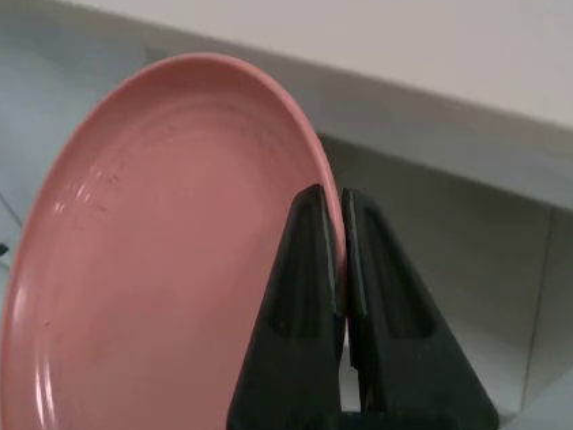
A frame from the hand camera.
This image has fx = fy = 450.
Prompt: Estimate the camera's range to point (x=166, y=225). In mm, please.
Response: 190 mm

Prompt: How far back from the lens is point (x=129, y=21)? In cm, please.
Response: 33.4 cm

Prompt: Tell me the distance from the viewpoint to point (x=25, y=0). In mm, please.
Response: 370 mm

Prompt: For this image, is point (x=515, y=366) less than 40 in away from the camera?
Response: yes

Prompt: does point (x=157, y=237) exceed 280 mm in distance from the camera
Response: no

